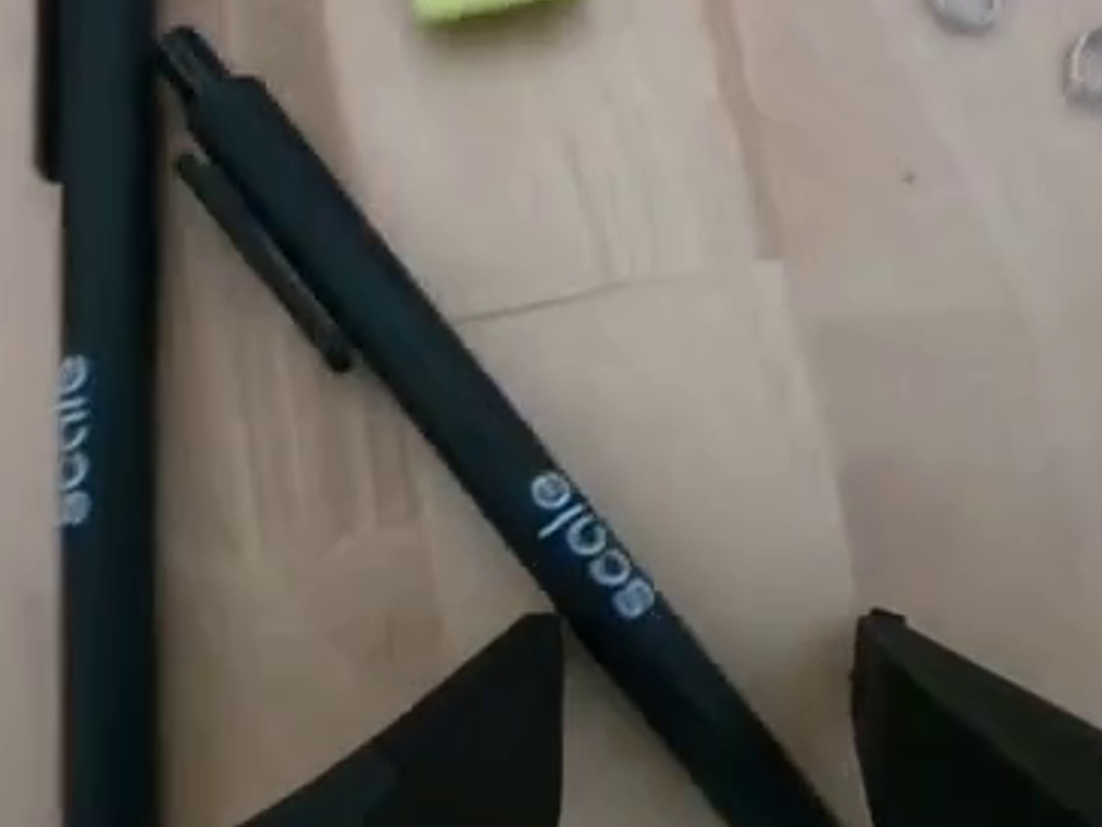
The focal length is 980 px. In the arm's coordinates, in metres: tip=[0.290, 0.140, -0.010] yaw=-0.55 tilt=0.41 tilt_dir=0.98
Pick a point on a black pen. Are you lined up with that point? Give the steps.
Black pen: pixel (264, 183)
Going straight down, the gripper lands at: (704, 655)
Gap right in the picture: about -0.049 m
Gap up in the picture: about 0.052 m
Picture right, in the arm's axes = (cos(yaw), sin(yaw)) = (cos(-0.55), sin(-0.55)) = (0.853, -0.523)
Picture up, in the arm's axes = (-sin(yaw), cos(yaw)) = (0.523, 0.853)
Move = gap right * picture right + gap up * picture up = -0.049 * (0.853, -0.523) + 0.052 * (0.523, 0.853) = (-0.015, 0.070) m
Target = tip + move = (0.290, 0.140) + (-0.015, 0.070) = (0.275, 0.210) m
Length of the move = sqrt((-0.015)^2 + 0.070^2) = 0.072 m
Lined up (within 0.02 m)? 0.072 >= 0.02, so no
